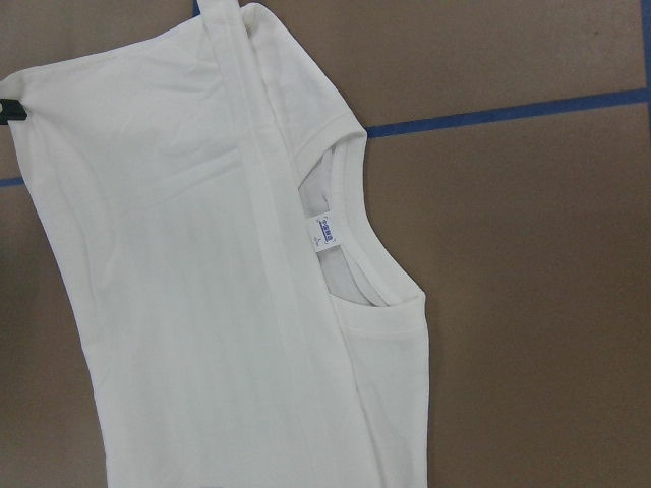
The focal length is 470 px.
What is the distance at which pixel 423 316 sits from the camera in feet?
1.201

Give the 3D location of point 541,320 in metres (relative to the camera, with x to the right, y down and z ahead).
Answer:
(0.153, 0.056, 0.335)

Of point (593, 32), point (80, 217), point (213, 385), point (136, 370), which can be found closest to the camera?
point (593, 32)

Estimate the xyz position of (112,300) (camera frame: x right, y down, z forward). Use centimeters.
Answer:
(-21.7, 5.9, 47.6)

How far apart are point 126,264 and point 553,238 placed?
1.277 feet

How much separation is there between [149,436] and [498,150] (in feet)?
1.329

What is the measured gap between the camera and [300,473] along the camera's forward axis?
1.274 ft

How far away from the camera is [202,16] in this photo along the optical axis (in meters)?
0.466

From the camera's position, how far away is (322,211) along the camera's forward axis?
40.4 centimetres

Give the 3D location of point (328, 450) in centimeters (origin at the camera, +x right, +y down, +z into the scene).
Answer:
(0.1, 16.9, 38.1)

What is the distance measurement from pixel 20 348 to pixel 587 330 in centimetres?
57.7

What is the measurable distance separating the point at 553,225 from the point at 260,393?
27.3 cm

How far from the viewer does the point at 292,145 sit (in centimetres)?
42.1

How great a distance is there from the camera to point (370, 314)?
1.244 feet

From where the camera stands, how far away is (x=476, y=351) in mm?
349

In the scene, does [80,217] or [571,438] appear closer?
[571,438]

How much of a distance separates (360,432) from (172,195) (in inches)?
10.88

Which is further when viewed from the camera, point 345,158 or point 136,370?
point 136,370

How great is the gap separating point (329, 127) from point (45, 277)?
1.228ft

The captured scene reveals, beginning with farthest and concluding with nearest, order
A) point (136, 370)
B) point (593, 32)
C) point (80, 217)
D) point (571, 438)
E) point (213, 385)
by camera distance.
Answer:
point (80, 217) → point (136, 370) → point (213, 385) → point (593, 32) → point (571, 438)

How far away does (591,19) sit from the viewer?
34.3 centimetres

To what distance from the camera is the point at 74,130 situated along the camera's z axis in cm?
49.3

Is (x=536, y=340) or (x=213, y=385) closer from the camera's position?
(x=536, y=340)
